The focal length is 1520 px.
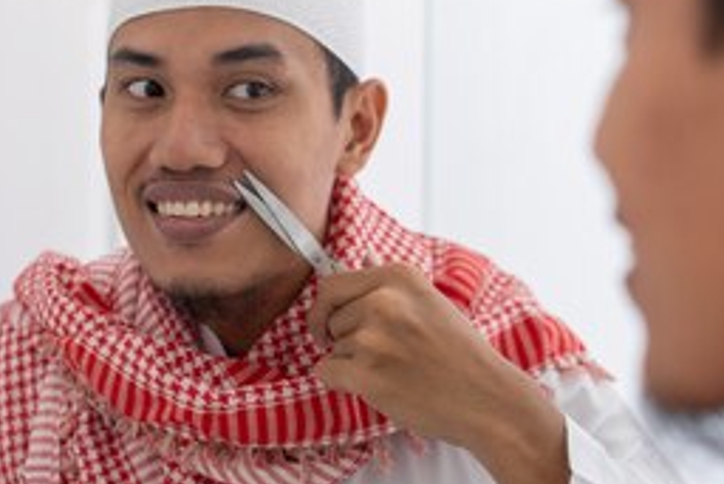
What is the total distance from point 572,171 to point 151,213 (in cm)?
30

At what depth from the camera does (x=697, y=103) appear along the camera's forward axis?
1.38ft

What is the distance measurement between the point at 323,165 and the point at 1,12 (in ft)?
0.76

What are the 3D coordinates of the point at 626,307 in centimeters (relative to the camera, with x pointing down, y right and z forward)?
(5, 18, 105)

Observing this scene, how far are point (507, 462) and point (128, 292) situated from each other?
0.27 meters

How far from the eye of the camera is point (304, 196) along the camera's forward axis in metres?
0.95

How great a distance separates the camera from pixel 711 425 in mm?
898

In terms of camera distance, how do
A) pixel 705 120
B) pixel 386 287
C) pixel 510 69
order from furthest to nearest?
pixel 510 69
pixel 386 287
pixel 705 120

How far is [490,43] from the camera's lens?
1.04 m

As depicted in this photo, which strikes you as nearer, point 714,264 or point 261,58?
point 714,264

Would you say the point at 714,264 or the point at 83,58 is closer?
the point at 714,264

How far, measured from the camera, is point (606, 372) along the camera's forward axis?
40.3 inches

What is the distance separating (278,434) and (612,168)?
0.51m

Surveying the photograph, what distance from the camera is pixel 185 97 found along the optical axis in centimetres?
93

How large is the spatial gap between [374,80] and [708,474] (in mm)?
361

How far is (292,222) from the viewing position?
0.92 m

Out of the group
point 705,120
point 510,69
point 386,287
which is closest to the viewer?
point 705,120

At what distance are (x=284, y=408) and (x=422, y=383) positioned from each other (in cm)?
10

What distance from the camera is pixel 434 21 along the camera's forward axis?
103cm

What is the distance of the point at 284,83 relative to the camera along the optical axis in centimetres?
94

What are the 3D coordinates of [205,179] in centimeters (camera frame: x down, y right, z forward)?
(-4, -9, 92)

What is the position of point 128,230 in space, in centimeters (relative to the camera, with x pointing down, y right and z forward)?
(-1, -15, 96)

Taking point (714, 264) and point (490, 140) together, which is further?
point (490, 140)
